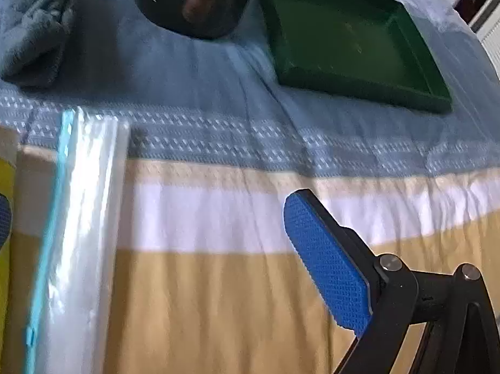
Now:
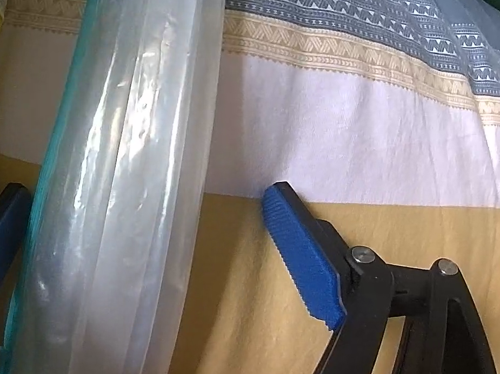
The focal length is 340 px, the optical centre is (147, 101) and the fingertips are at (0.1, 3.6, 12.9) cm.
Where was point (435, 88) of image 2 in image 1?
[266, 184]
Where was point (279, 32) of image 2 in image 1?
[156, 167]
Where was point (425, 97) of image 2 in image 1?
[255, 192]
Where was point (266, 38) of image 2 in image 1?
[149, 172]
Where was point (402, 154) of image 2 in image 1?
[232, 226]
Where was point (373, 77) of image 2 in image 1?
[213, 187]
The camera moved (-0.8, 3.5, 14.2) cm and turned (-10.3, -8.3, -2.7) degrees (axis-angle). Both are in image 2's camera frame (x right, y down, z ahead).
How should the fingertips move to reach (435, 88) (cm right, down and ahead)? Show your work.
In image 1: (266, 184)
Lens distortion: too large to triangulate
Estimated depth ≈ 12.5 cm
Right of the camera ≈ 14.7 cm
Down from the camera ≈ -0.6 cm
From the fingertips = (right, down, depth) - fingertips = (14.7, -0.6, 12.5) - (0.1, 3.6, 12.9) = (14.6, -4.2, -0.4) cm
Would the fingertips close on that exact spot? no
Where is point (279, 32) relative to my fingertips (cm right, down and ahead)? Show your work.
In image 1: (156, 167)
Lens distortion: too large to triangulate
Estimated depth ≈ 13.1 cm
Right of the camera ≈ 5.5 cm
Down from the camera ≈ -2.9 cm
From the fingertips = (right, down, depth) - fingertips = (5.5, -2.9, 13.1) - (0.1, 3.6, 12.9) = (5.4, -6.5, 0.2) cm
Would the fingertips close on that exact spot? no
